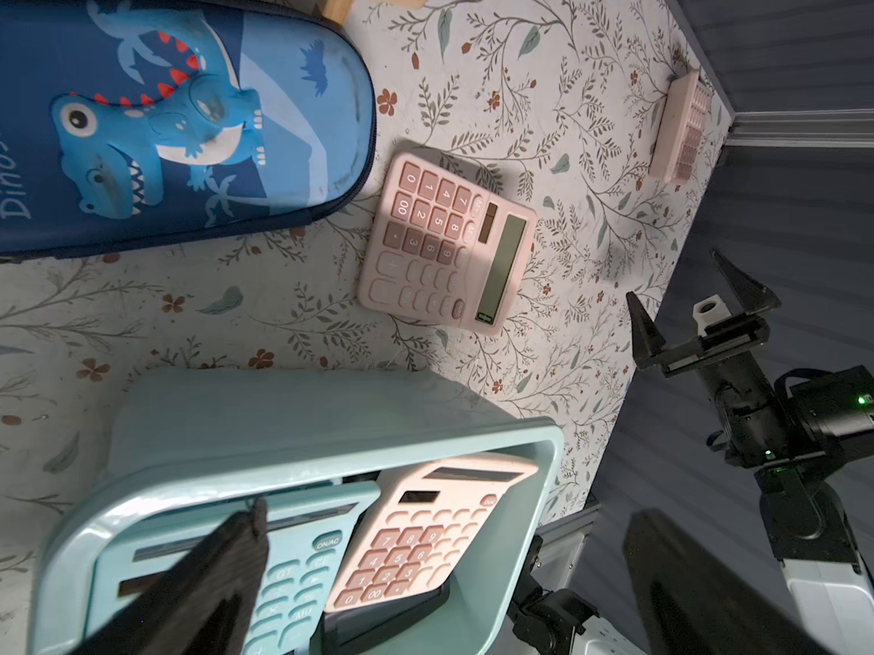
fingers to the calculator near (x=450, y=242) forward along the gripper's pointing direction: 10.1 in.
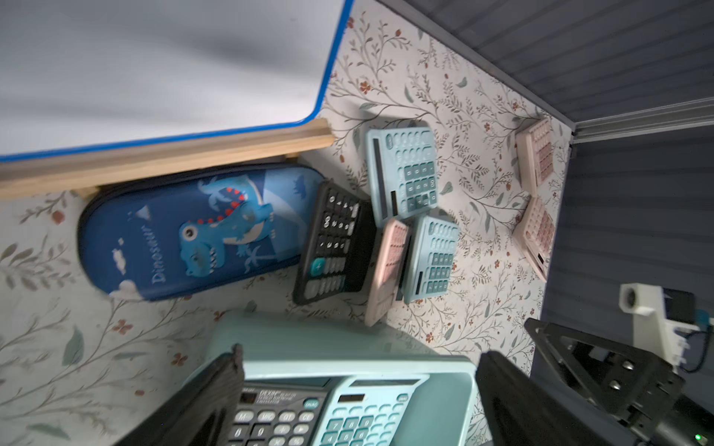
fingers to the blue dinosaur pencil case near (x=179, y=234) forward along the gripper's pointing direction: 5.3 in.
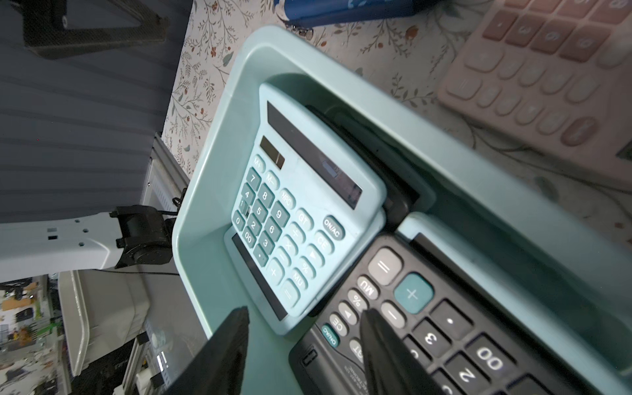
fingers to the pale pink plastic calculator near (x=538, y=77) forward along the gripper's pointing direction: 4.5 in.
